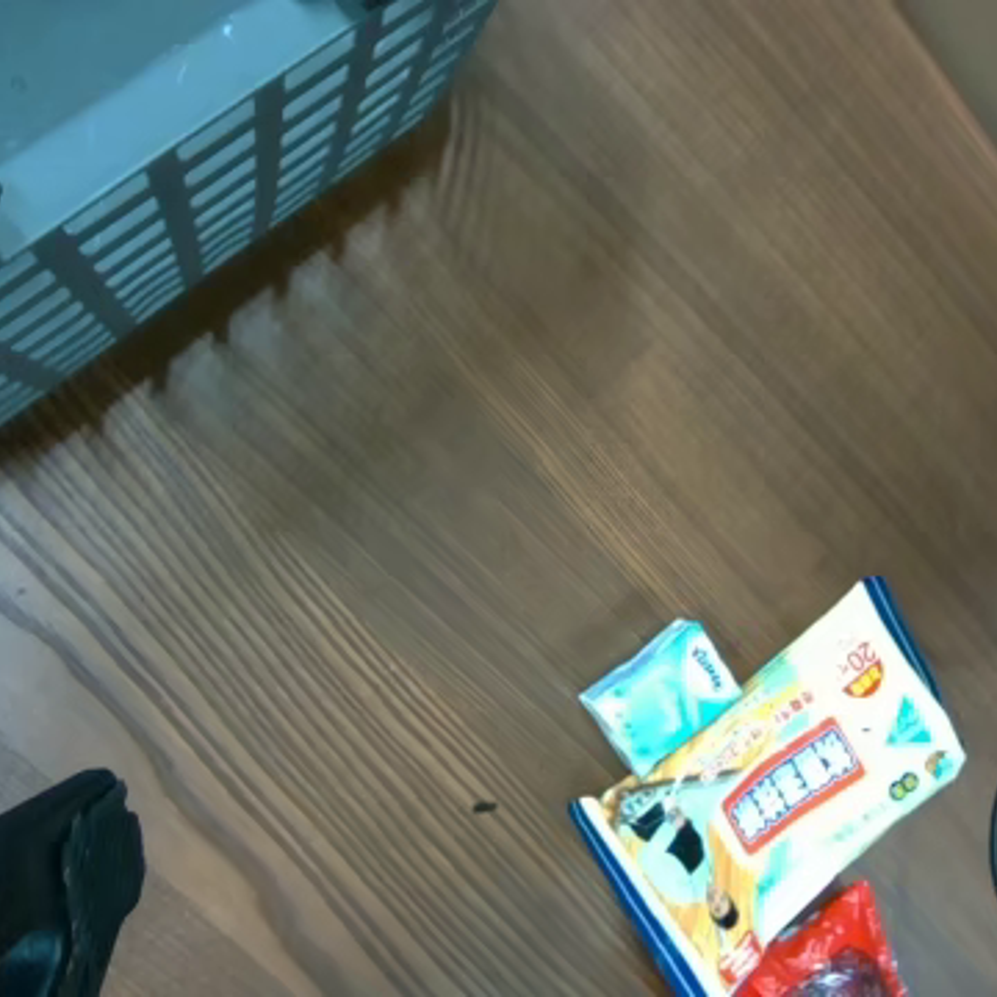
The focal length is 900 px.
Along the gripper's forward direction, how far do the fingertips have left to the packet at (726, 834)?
It's 28.5 cm.

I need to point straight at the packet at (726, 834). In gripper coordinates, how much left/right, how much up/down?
The gripper should go 7.4 cm right and 30.4 cm down.

